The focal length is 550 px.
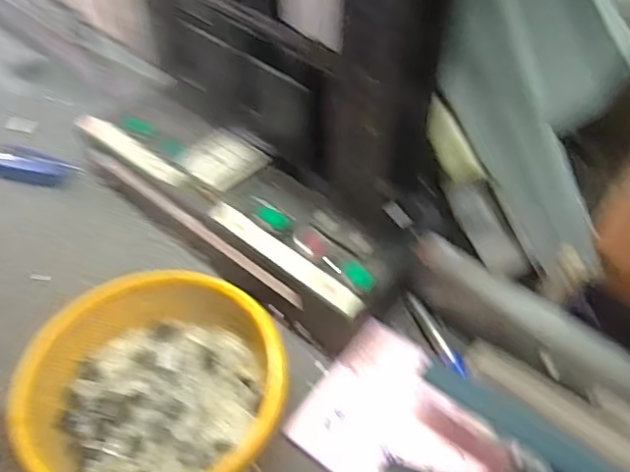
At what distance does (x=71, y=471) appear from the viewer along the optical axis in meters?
0.474

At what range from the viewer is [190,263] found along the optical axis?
2.259ft

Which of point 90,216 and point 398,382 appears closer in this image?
point 398,382

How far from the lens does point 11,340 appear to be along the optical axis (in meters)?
0.618

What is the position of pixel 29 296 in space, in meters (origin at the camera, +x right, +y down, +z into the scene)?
(-0.331, 0.072, 0.653)

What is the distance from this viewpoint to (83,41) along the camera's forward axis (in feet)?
2.750

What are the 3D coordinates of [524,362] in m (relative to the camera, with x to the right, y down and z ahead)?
(0.215, 0.130, 0.544)

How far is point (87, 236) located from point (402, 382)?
411mm

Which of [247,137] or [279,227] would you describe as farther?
[247,137]

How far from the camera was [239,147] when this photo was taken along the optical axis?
2.187 feet

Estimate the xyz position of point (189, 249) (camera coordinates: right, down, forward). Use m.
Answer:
(-0.158, 0.018, 0.699)

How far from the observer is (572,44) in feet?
2.214

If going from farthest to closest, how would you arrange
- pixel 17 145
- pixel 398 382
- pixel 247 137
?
pixel 17 145
pixel 247 137
pixel 398 382

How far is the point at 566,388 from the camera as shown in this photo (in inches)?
20.60

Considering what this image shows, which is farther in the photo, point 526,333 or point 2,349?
point 2,349

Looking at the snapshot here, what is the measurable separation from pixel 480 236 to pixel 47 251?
1.679 ft

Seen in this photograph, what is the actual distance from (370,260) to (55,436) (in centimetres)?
33.9

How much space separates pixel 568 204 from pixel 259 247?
1.069ft

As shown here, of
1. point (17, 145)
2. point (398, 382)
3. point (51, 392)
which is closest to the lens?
point (51, 392)

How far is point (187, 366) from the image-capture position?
563mm

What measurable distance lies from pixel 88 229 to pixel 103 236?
0.064 ft

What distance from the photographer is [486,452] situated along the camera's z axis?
50.2cm

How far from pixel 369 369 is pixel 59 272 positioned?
0.388m
